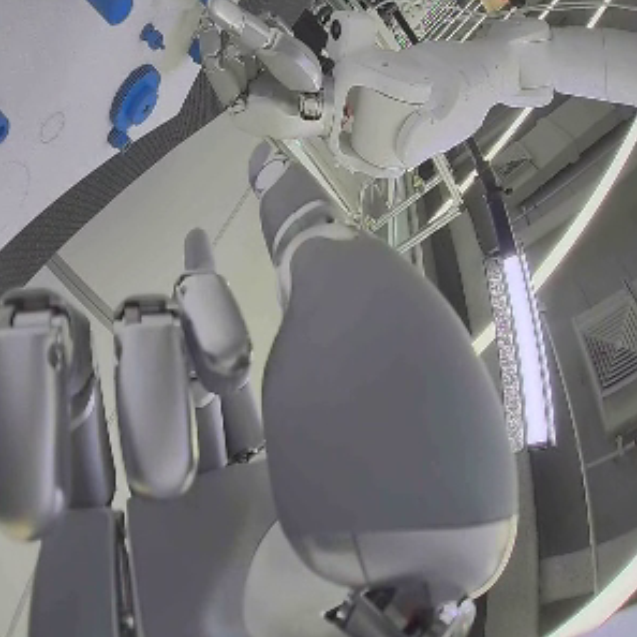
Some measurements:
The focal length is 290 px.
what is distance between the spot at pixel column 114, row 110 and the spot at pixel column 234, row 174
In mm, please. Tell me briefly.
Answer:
My estimate is 1230 millimeters.
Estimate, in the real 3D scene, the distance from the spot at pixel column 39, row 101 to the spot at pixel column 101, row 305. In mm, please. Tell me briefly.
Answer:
Roughly 903 millimeters.
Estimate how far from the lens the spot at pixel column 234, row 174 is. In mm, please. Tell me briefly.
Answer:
Roughly 1330 millimeters from the viewpoint.
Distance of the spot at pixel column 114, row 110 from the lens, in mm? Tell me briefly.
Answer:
About 196 millimeters from the camera.
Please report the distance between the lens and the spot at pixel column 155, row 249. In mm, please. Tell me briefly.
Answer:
I'd say 1042 millimeters.
